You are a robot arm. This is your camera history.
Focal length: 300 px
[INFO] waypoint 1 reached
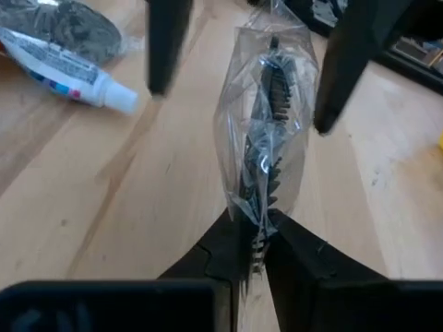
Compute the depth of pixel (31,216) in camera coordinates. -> I'd estimate 14.0 cm.
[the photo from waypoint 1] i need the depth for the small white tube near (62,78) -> I'd estimate 18.6 cm.
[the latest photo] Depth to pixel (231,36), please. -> I'd estimate 37.7 cm.
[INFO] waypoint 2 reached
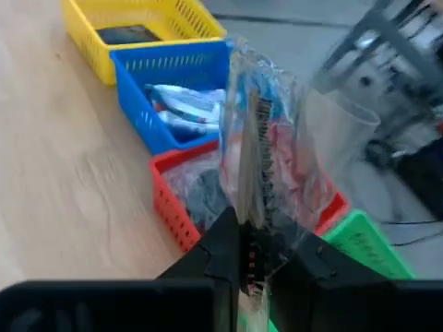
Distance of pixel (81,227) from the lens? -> That's 21.2 cm.
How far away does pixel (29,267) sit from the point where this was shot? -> It's about 18.5 cm away.
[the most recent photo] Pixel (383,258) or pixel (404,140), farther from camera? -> Pixel (404,140).
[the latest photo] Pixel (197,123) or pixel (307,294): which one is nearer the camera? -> Pixel (307,294) is closer to the camera.
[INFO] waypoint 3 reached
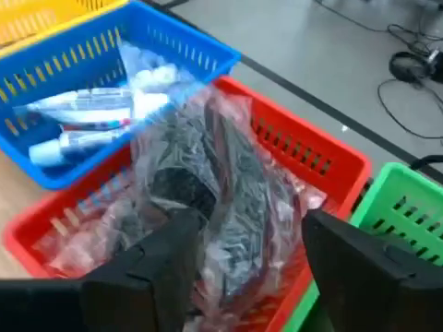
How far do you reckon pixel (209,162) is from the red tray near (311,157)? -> I get 6.8 cm.
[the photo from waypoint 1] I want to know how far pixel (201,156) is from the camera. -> Its depth is about 21.0 cm.
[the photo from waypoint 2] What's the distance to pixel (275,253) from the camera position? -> The depth is 7.7 cm.
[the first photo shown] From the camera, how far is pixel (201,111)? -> 24.6 cm from the camera.
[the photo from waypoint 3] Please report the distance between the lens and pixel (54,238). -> I'd say 12.5 cm.
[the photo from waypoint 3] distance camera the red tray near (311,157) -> The camera is 18.0 cm from the red tray near (311,157).
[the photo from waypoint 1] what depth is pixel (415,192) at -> I'd estimate 29.1 cm.
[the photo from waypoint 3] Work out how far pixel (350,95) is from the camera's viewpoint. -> Approximately 172.7 cm.
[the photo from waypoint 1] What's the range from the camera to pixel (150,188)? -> Depth: 17.6 cm.
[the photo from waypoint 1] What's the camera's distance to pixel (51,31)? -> It's 22.5 cm away.
